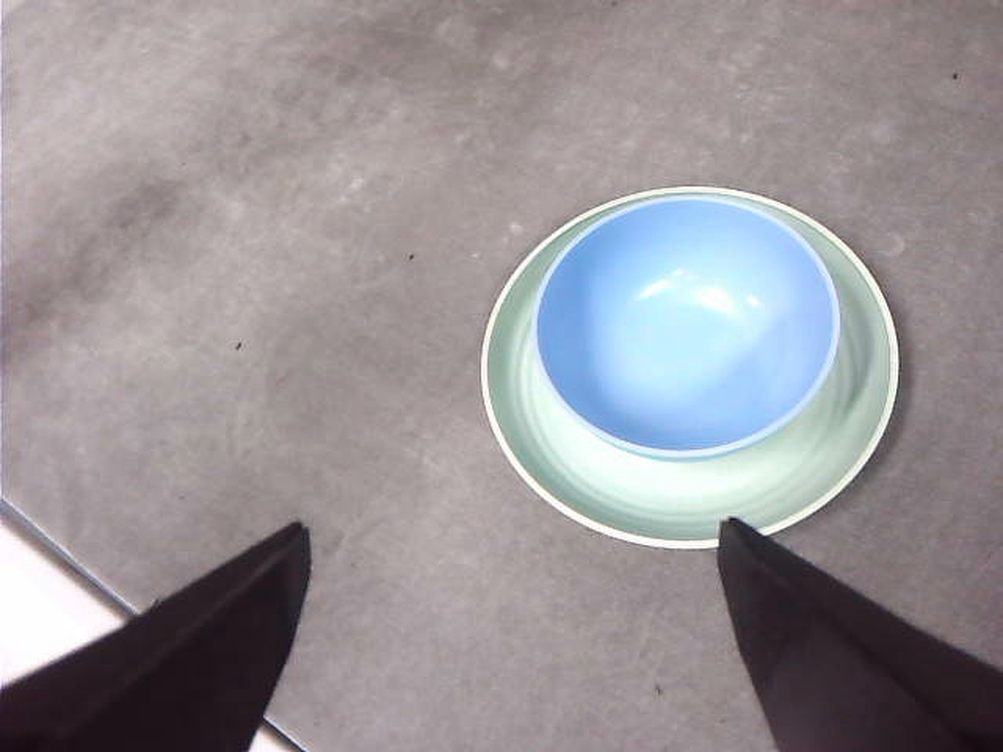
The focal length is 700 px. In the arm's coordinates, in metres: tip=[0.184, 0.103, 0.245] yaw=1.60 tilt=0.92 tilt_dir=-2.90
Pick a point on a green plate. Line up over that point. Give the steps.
Green plate: pixel (632, 497)
Going straight down, the gripper lands at: (646, 690)
Offset right in the picture ~ 0.002 m
Offset up in the picture ~ 0.086 m
Picture right, in the arm's axes = (cos(yaw), sin(yaw)) = (cos(1.60), sin(1.60)) = (-0.029, 1.000)
Picture up, in the arm's axes = (-sin(yaw), cos(yaw)) = (-1.000, -0.029)
Move = offset right * picture right + offset up * picture up = 0.002 * (-0.029, 1.000) + 0.086 * (-1.000, -0.029) = (-0.086, 0.000) m
Target = tip + move = (0.184, 0.103) + (-0.086, 0.000) = (0.098, 0.103) m
Length of the move = sqrt((-0.086)**2 + 0.000**2) = 0.086 m
Already lined up (within 0.02 m)? 0.086 >= 0.02, so no
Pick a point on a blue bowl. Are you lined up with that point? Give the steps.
Blue bowl: pixel (687, 320)
Going straight down, the gripper lands at: (646, 690)
Offset right in the picture ~ 0.038 m
Offset up in the picture ~ 0.184 m
Picture right, in the arm's axes = (cos(yaw), sin(yaw)) = (cos(1.60), sin(1.60)) = (-0.029, 1.000)
Picture up, in the arm's axes = (-sin(yaw), cos(yaw)) = (-1.000, -0.029)
Move = offset right * picture right + offset up * picture up = 0.038 * (-0.029, 1.000) + 0.184 * (-1.000, -0.029) = (-0.185, 0.033) m
Target = tip + move = (0.184, 0.103) + (-0.185, 0.033) = (-0.001, 0.136) m
Length of the move = sqrt((-0.185)**2 + 0.033**2) = 0.188 m
Lined up (within 0.02 m)? 0.188 >= 0.02, so no
